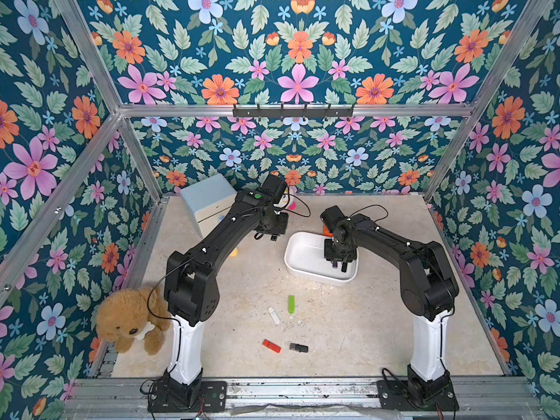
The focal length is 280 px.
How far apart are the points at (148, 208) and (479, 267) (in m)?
1.300
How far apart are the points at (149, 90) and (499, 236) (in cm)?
120.6
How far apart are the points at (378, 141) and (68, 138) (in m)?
0.994
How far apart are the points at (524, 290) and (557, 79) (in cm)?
55.1
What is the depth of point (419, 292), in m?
0.539
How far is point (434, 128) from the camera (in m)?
1.025
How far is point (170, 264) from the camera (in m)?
0.526
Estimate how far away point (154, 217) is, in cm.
121.6
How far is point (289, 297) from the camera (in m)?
0.930
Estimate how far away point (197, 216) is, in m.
0.974
